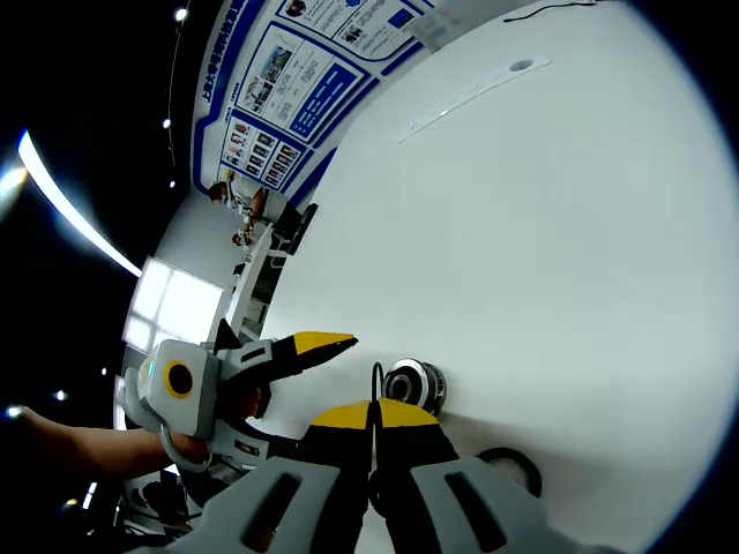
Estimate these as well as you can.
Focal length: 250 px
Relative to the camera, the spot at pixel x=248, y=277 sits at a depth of 5.9 feet.
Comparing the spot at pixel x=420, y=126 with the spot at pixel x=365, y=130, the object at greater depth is the spot at pixel x=365, y=130.
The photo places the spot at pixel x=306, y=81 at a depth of 5.2 feet.
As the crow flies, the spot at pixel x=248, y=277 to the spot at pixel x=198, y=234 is 8.9 feet.
